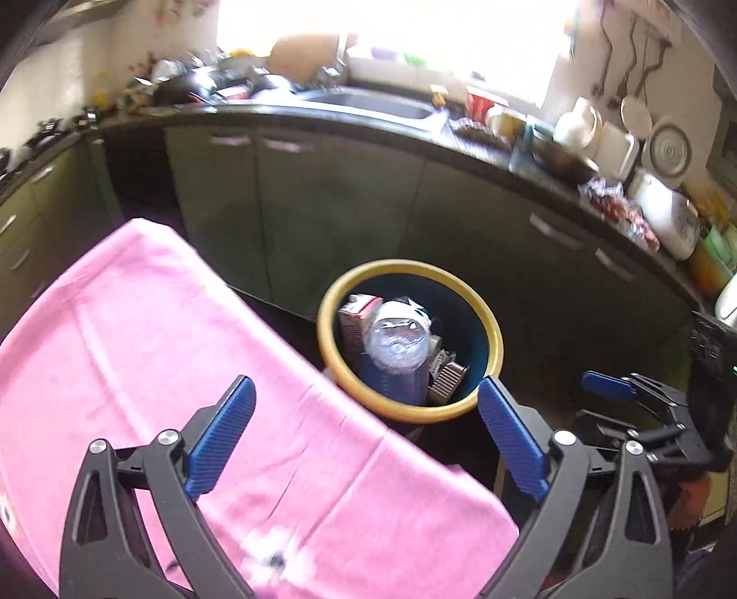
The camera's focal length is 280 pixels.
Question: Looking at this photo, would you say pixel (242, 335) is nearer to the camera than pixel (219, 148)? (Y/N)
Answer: Y

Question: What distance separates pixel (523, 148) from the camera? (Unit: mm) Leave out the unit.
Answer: 593

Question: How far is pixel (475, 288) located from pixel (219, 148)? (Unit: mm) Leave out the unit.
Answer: 785

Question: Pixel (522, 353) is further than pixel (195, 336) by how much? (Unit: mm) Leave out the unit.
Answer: 548

